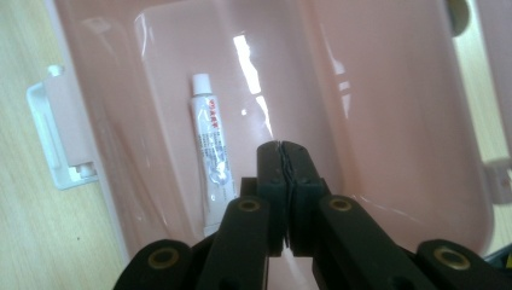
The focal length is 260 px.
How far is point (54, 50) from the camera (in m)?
0.209
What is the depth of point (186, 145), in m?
0.225
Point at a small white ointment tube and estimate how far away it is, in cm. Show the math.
Location: (211, 157)
Endpoints: (199, 155), (226, 152)
Apparent span = sqrt((226 - 199)^2 + (155 - 152)^2) = 27 px
True span: about 2.3 cm
Depth = focal length * true span / apparent span = 260 * 2.3 / 27 = 22.1 cm
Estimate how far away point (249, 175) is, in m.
0.232
